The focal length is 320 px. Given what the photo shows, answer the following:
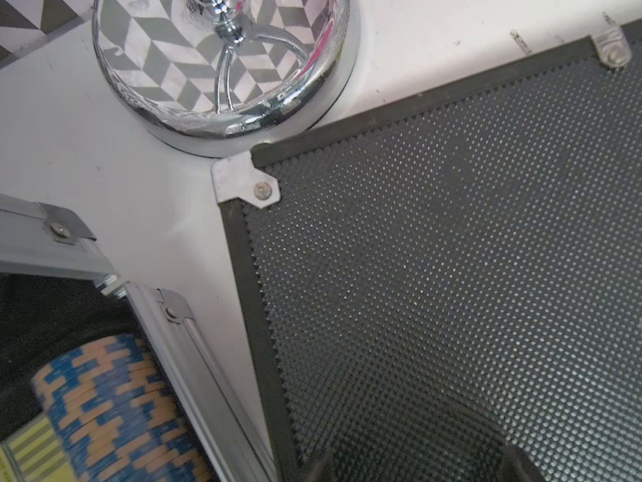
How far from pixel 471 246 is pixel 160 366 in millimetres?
123

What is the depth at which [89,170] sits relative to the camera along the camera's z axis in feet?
0.702

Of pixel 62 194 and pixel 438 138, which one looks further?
pixel 62 194

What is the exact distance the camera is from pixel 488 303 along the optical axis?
0.098 metres

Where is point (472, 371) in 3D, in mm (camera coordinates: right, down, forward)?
(48, 39, 93)

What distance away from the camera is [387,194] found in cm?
11.8

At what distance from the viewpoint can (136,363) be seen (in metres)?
0.134

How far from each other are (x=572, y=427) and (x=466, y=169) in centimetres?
8.7

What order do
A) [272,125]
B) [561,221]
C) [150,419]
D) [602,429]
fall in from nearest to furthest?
[602,429] < [561,221] < [150,419] < [272,125]

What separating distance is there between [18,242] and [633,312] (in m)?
0.193

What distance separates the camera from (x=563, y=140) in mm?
109

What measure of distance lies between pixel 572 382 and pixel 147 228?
20.7 centimetres

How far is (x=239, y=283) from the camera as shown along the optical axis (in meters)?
0.120

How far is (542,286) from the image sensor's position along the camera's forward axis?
0.096m

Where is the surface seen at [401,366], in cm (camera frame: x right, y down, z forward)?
(2.6, 3.8, 10.0)

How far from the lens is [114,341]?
13.5cm

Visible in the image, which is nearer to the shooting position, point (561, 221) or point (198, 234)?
point (561, 221)

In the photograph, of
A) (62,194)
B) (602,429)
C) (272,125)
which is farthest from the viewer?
(62,194)

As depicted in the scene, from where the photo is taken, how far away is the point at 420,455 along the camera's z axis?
91 millimetres

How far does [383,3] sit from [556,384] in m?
0.203

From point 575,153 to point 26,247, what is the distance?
18.6cm

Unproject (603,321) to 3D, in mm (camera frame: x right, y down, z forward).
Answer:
(91, 24, 88)

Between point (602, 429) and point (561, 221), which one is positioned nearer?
point (602, 429)
